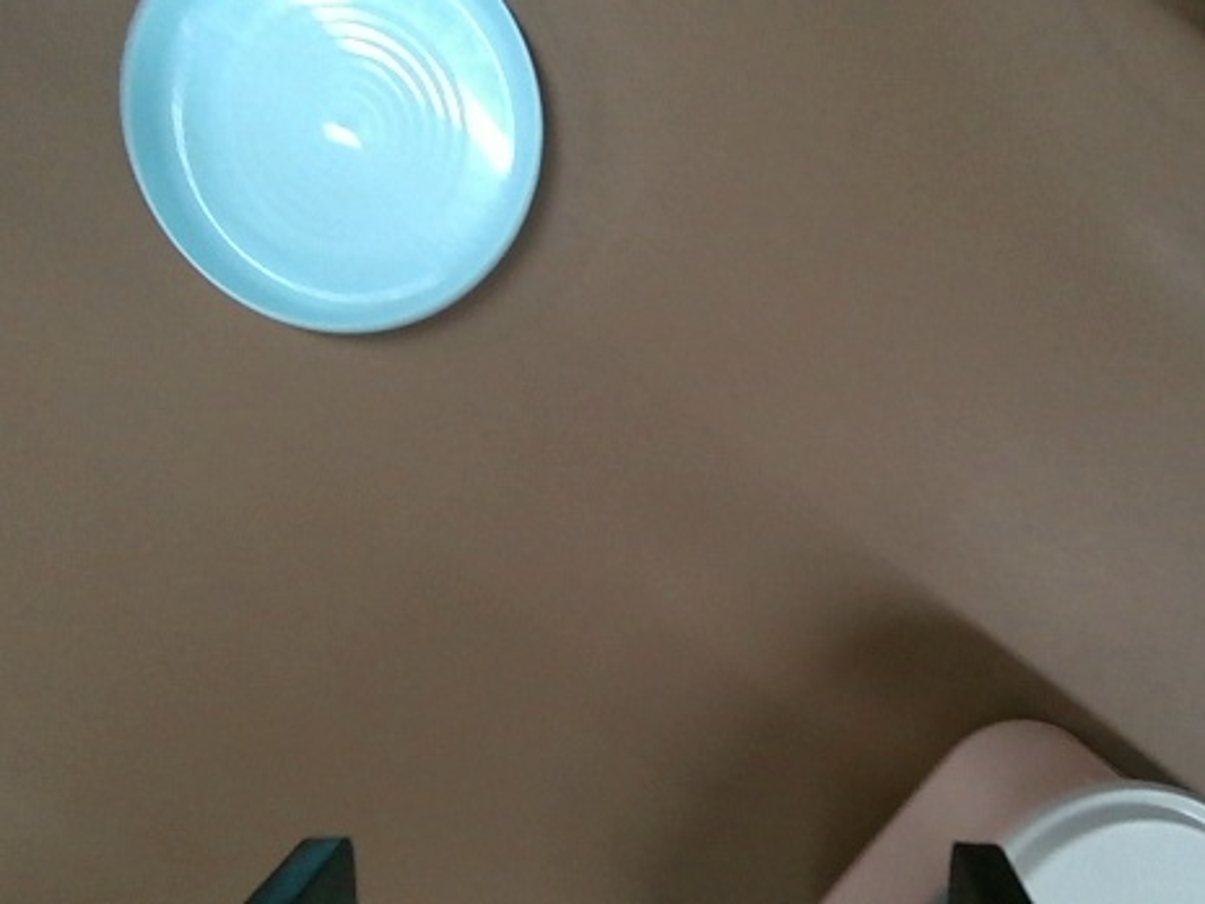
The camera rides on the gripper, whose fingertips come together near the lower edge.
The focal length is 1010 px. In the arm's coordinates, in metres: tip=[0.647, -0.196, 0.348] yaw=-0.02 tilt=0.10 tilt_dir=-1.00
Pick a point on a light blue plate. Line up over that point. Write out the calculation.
Light blue plate: pixel (333, 123)
Going straight down, the gripper lands at: (655, 524)
Error right in the image ≈ -0.142 m
Error up in the image ≈ 0.193 m
Image right, in the arm's axes = (cos(yaw), sin(yaw)) = (cos(-0.02), sin(-0.02)) = (1.000, -0.020)
Image up, in the arm's axes = (-sin(yaw), cos(yaw)) = (0.020, 1.000)
Move = error right × image right + error up × image up = -0.142 × (1.000, -0.020) + 0.193 × (0.020, 1.000) = (-0.138, 0.196) m
New position = tip + move = (0.647, -0.196) + (-0.138, 0.196) = (0.509, 0.000) m
Distance to move = √((-0.138)² + 0.196²) = 0.240 m
Already lined up (within 0.02 m)? 0.240 ≥ 0.02, so no
